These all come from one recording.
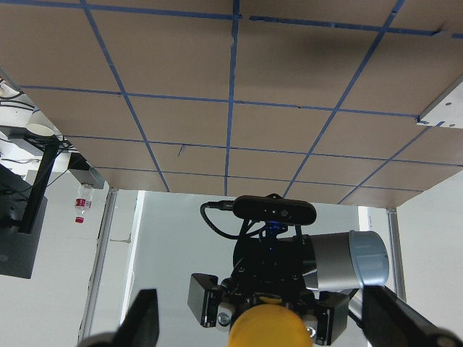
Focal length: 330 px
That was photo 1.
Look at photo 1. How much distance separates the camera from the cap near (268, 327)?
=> Around 15.1 cm.
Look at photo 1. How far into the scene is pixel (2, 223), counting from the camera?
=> Around 104.5 cm.
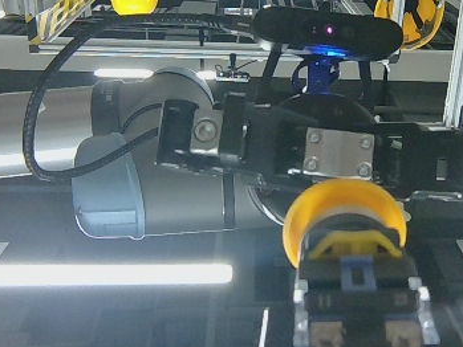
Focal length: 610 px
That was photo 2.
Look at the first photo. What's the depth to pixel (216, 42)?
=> Around 58.3 cm.
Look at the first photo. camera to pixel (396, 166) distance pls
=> Around 103.4 cm.
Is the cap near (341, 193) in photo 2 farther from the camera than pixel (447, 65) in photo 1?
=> No.
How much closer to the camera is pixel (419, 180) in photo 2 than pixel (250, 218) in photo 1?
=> 9.8 cm.
